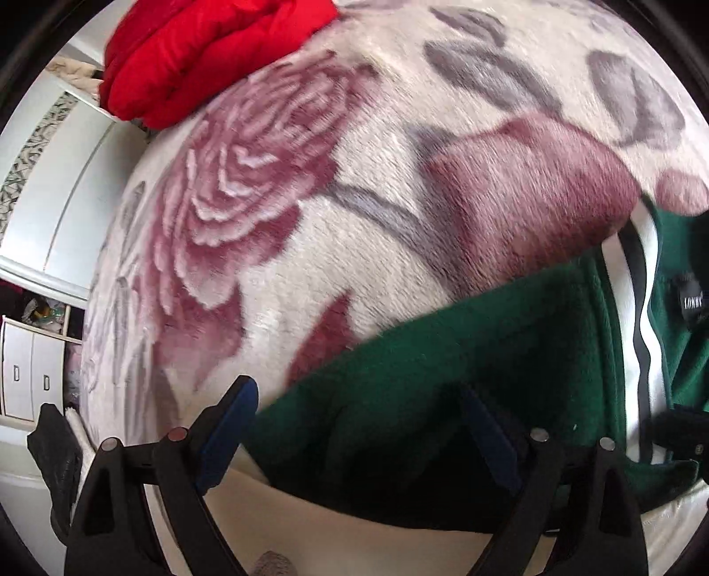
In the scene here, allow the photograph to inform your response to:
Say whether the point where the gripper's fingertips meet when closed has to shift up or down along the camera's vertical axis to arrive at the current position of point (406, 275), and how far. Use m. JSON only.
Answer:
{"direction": "up", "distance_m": 0.051}

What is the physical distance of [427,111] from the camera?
7.33 inches

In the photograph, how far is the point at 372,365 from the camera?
0.508 ft

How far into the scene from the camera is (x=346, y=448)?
0.153 meters

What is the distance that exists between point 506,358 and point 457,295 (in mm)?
45

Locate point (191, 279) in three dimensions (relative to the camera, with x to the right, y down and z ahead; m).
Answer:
(-0.173, -0.024, 0.250)

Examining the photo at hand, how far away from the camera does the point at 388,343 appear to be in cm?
16.0

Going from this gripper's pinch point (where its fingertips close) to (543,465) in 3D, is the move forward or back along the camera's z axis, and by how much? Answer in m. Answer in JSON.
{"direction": "back", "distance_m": 0.076}

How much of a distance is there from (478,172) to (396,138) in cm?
7.6

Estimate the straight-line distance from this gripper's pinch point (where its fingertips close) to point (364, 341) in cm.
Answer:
3.2

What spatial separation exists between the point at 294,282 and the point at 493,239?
13.7 centimetres

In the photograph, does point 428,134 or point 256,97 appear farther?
point 256,97

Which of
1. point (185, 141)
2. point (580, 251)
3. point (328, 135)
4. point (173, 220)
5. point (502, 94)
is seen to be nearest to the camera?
point (580, 251)

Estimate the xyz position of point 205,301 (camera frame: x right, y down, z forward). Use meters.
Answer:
(-0.140, -0.001, 0.229)

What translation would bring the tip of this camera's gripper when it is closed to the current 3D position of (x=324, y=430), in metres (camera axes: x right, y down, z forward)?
(-0.020, 0.049, 0.032)

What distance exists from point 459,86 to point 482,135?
3.12 inches

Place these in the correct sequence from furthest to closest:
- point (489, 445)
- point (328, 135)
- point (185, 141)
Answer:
1. point (185, 141)
2. point (328, 135)
3. point (489, 445)

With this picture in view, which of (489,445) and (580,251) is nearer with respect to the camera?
(489,445)

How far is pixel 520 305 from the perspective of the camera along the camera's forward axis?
0.130 meters

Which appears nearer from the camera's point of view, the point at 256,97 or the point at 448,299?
the point at 448,299

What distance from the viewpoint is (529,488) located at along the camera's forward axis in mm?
48

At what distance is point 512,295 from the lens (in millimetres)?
133

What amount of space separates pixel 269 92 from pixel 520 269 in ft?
1.399

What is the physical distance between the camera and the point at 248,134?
0.959 feet

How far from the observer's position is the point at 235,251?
22.8 cm

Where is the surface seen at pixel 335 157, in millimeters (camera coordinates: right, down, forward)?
(-17, -125, 211)

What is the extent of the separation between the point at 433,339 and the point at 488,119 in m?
0.178
